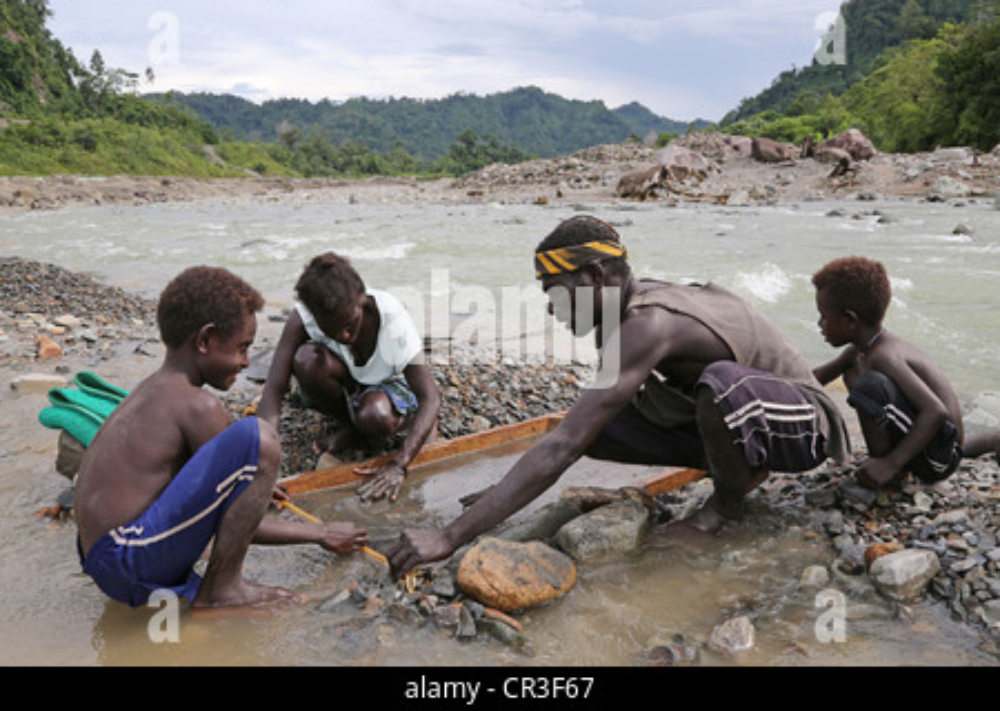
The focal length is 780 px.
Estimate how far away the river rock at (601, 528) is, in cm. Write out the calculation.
Opposite edges: (554, 541), (649, 513)
Actual size ≈ 32.7 cm
Size in pixels = √((649 - 554)² + (541 - 513)²) = 99 px
Distance from the camera = focal length · actual size / size in pixels = 780 · 32.7 / 99 = 257.6 cm
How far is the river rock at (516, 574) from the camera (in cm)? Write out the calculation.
Opposite edges: (456, 570), (576, 582)
Actual size ≈ 35.6 cm
Size in pixels = √((576 - 456)² + (582 - 570)²) = 121 px
Distance from the camera = focal length · actual size / size in pixels = 780 · 35.6 / 121 = 229.5 cm
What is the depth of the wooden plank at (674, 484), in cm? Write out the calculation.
Opposite edges: (645, 491), (703, 471)
Actual size ≈ 24.2 cm
Size in pixels = √((703 - 645)² + (491 - 471)²) = 61 px
Distance from the camera = focal length · actual size / size in pixels = 780 · 24.2 / 61 = 309.4 cm
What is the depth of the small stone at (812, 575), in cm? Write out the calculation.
Opposite edges: (799, 579), (829, 579)
Actual size ≈ 9.1 cm
Size in pixels = 829 - 799 = 30 px
Distance from the camera = focal length · actual size / size in pixels = 780 · 9.1 / 30 = 236.6 cm
